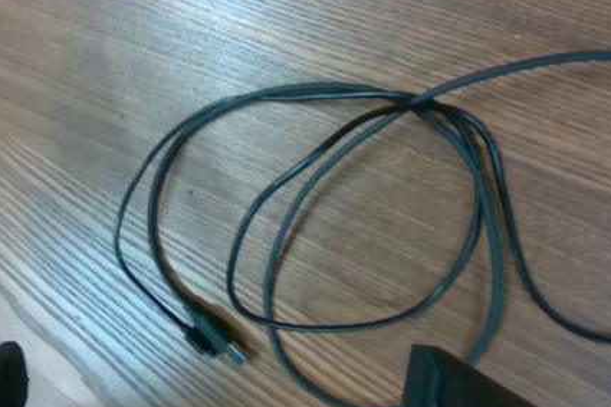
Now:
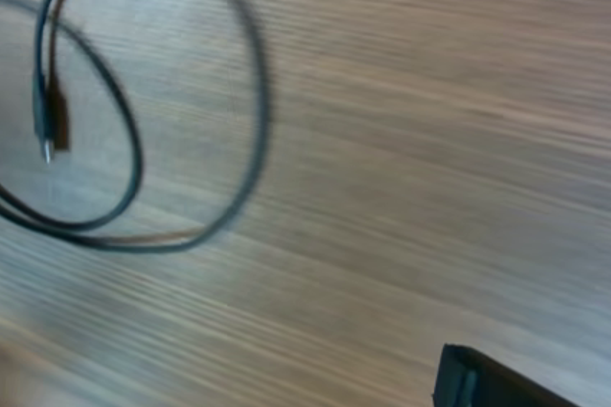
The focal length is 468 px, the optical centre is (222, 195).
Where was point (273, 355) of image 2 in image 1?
out of view
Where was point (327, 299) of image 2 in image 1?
out of view
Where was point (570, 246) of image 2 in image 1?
out of view
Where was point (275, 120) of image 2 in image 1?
out of view
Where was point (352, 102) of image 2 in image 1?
out of view
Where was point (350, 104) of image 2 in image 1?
out of view
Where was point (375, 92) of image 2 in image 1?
out of view
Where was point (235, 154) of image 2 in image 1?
out of view
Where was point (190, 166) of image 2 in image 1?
out of view
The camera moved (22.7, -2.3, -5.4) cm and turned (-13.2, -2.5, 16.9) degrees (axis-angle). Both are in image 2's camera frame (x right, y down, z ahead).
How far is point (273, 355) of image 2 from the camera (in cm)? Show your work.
Same point in image 1: out of view, so can't triangulate
Estimated depth: about 27.2 cm
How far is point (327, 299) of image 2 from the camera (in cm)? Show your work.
Same point in image 1: out of view, so can't triangulate
Estimated depth: about 24.3 cm
